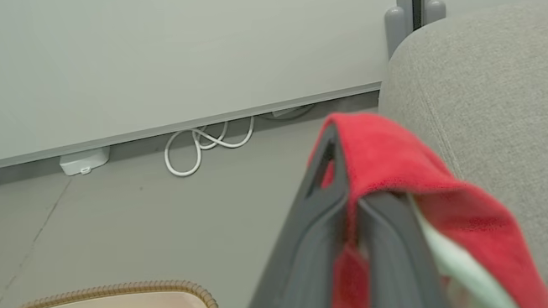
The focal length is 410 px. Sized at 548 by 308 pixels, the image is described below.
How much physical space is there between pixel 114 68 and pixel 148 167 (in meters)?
0.232

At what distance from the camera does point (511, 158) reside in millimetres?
271

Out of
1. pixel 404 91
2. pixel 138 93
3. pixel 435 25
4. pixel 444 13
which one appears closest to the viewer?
pixel 404 91

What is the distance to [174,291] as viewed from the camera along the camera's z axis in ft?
1.708

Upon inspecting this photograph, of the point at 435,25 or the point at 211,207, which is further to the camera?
the point at 211,207

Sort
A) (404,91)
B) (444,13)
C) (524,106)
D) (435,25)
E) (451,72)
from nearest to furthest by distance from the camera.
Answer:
(524,106)
(451,72)
(404,91)
(435,25)
(444,13)

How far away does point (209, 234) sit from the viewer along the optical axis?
776mm

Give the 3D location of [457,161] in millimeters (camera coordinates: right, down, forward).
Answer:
(141, 7, 301)

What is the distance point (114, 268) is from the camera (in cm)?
77.8

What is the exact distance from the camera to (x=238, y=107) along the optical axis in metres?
0.887

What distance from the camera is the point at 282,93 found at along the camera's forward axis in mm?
864

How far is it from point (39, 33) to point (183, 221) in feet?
1.357

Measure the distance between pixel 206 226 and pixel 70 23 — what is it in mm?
426

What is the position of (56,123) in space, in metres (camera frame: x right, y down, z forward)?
(-0.431, -0.064, 0.912)

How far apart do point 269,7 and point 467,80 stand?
473 millimetres

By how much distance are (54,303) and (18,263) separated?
35.9 centimetres

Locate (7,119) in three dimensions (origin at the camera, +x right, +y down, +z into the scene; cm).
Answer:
(-51.7, -7.1, 90.3)

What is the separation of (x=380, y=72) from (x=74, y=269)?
0.670 m

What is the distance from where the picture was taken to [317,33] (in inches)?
30.38

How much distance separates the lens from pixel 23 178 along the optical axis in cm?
104.3

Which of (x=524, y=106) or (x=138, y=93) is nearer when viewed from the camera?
(x=524, y=106)

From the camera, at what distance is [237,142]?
941 mm
